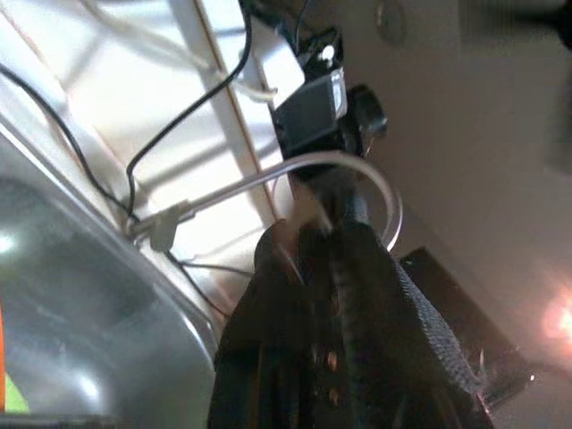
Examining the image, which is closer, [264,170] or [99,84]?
[99,84]

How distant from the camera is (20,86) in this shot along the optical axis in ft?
1.144

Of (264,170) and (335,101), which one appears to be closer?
(264,170)

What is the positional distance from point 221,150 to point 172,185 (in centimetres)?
8.9

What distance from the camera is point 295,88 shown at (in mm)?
445

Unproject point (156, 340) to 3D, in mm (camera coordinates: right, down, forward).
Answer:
(-205, 190, 561)

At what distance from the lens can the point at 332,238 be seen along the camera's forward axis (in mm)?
85

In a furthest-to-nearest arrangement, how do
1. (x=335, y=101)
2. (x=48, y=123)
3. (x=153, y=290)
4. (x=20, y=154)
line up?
(x=335, y=101) → (x=153, y=290) → (x=48, y=123) → (x=20, y=154)

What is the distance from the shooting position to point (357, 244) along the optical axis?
0.258ft

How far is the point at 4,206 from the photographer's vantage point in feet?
0.987

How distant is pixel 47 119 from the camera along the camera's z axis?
1.255ft

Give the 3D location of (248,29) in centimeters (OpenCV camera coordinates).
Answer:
(-4.4, -20.8, 39.0)

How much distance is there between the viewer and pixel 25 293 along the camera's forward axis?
390 millimetres

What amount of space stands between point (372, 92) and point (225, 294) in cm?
53.0

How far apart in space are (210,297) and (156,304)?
0.230 m

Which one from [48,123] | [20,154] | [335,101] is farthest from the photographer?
[335,101]

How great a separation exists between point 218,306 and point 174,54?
526 mm

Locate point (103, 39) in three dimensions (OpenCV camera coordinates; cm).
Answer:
(-19.2, -18.6, 36.9)

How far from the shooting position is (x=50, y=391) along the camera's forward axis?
465 millimetres

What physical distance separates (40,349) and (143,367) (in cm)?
15.5

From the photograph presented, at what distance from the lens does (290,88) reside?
1.449 ft

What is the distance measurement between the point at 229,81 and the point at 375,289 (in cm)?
33.8
